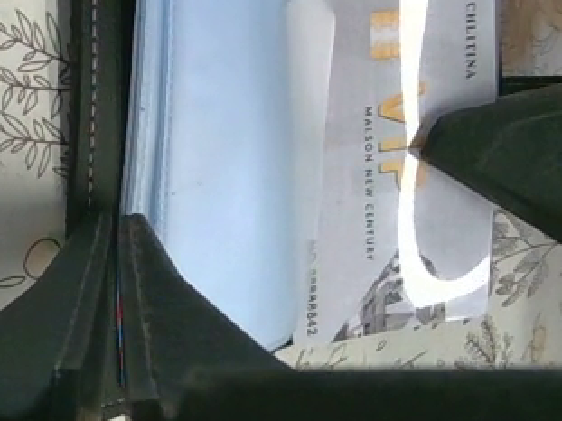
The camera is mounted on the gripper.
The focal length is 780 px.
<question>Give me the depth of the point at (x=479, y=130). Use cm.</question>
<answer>Around 19.5 cm</answer>
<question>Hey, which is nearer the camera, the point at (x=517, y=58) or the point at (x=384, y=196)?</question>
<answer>The point at (x=384, y=196)</answer>
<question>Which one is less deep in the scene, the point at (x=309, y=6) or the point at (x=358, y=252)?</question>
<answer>The point at (x=309, y=6)</answer>
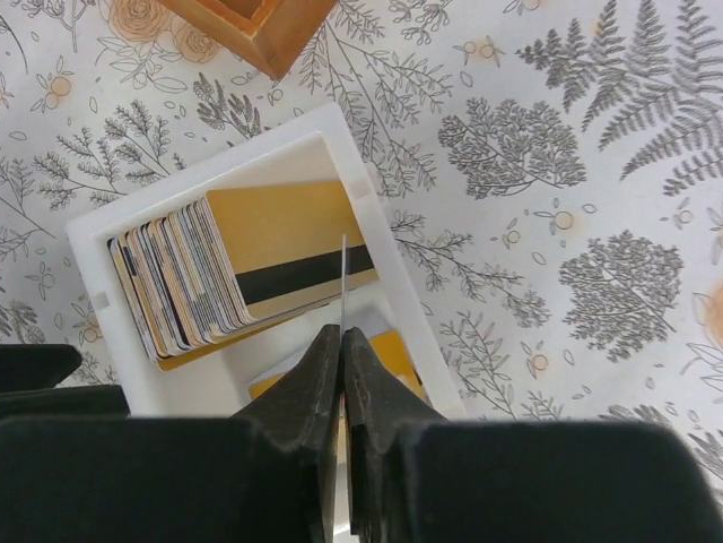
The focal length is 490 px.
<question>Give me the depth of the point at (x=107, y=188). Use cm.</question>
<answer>Around 27.1 cm</answer>
